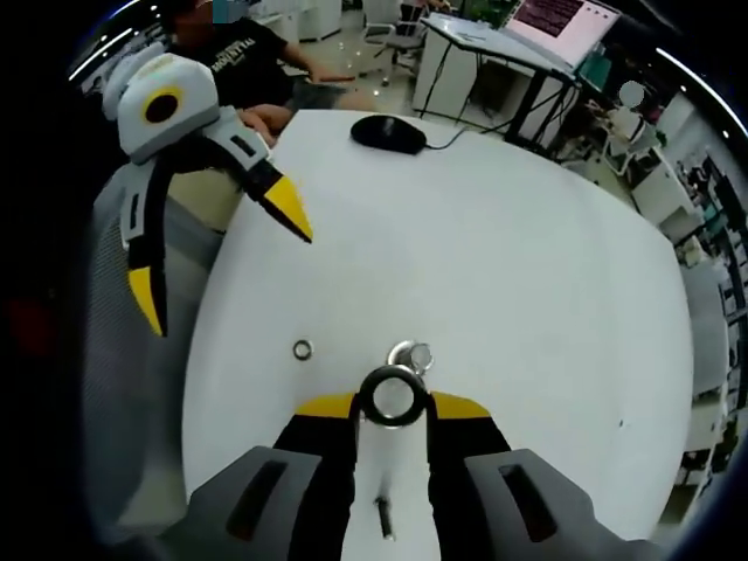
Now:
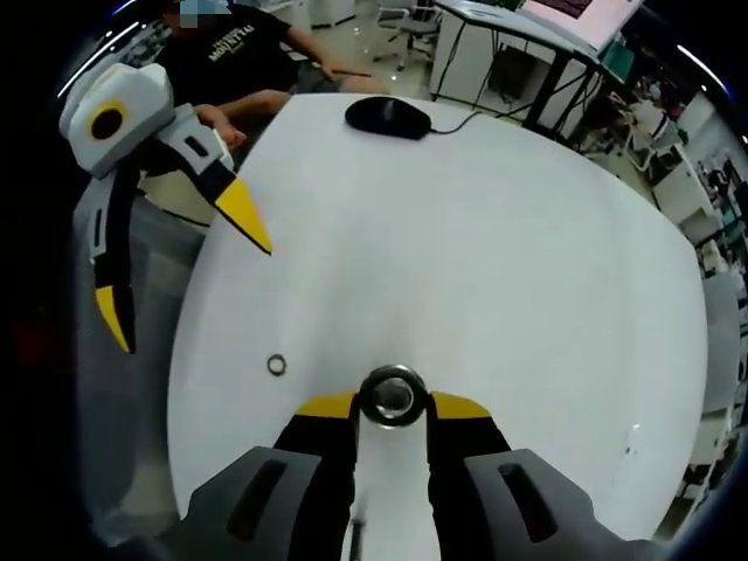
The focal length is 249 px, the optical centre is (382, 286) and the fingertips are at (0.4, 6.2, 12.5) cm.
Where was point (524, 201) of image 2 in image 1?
[509, 207]
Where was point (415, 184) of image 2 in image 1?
[415, 192]
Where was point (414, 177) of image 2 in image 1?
[414, 186]
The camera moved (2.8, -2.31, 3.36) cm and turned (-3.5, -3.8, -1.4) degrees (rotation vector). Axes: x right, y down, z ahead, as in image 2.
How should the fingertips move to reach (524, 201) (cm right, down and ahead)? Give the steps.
Match in image 1: (509, 207)
Lens distortion: too large to triangulate
Depth by eye: about 24.5 cm
Right of the camera: about 16.6 cm
Down from the camera: about -9.9 cm
Offset = (right, down, depth) - fingertips = (16.6, -9.9, 24.5) - (0.4, 6.2, 12.5) = (16.2, -16.1, 12.0) cm
Between the fingers? no
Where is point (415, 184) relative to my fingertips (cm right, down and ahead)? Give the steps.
Match in image 1: (415, 192)
Lens distortion: small
Corrected for the turn = (415, 192) rotated by (3.5, 3.8, 1.4) degrees = (436, 174)
Disparity in x = 436 - 415 = 21 px
Pixels from centre = 436 - 382 = 54 px
Depth = (focal length * move right - pixels from centre * move ahead) / disparity = (249 * 2.8 - 54 * 3.36) / 21 = (697.2 - 181.44) / 21 = 515.76 / 21 = 24.6 cm
Right of the camera: about 3.5 cm
Down from the camera: about -10.8 cm
Offset = (right, down, depth) - fingertips = (3.5, -10.8, 24.6) - (0.4, 6.2, 12.5) = (3.1, -17.0, 12.1) cm
Between the fingers? no
